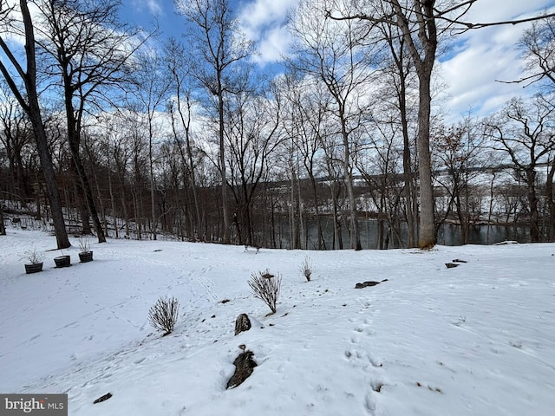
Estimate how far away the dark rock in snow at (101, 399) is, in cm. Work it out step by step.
Endpoints: (93, 403), (112, 393)
True span ≈ 19.3 cm
Span in pixels = sqrt((112 - 93)^2 + (403 - 393)^2) = 21 px
Focal length ≈ 230 px
Depth = focal length * true span / span in pixels = 230 * 19.3 / 21 = 211.4 cm
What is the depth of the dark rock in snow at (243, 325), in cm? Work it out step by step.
Endpoints: (246, 313), (235, 335)
True span ≈ 34.0 cm
Span in pixels = sqrt((246 - 235)^2 + (335 - 313)^2) = 25 px
Depth = focal length * true span / span in pixels = 230 * 34.0 / 25 = 312.8 cm
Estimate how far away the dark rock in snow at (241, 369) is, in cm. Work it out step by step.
Endpoints: (252, 351), (227, 389)
True span ≈ 41.3 cm
Span in pixels = sqrt((252 - 227)^2 + (389 - 351)^2) = 45 px
Depth = focal length * true span / span in pixels = 230 * 41.3 / 45 = 211.1 cm
